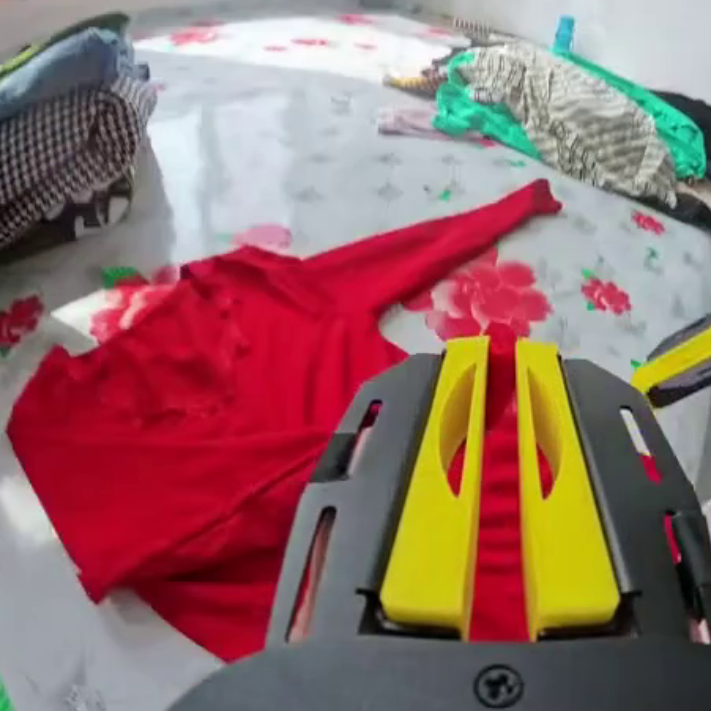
1. Would the spot at pixel (489, 67) be farther from the viewpoint than the spot at pixel (171, 178)? True or false?
True
2. what is distance of the spot at pixel (536, 366) to the camera
Answer in a sentence.
That's 102 mm.
3. From the camera's point of view, how much farther is the spot at pixel (566, 16) than the spot at pixel (503, 505)? Answer in a sentence.
The gap is 1103 mm.
4. Compute the depth of the spot at pixel (344, 7) in camera coordinates. Tell me briefly.
Maybe 1873 mm.
5. From this vantage point, how far off is the spot at pixel (656, 29)? Tell me briefly.
Roughly 1298 mm.
6. How distant is the spot at pixel (171, 178) from the spot at pixel (344, 7)? Tell me briefly.
approx 1897 mm
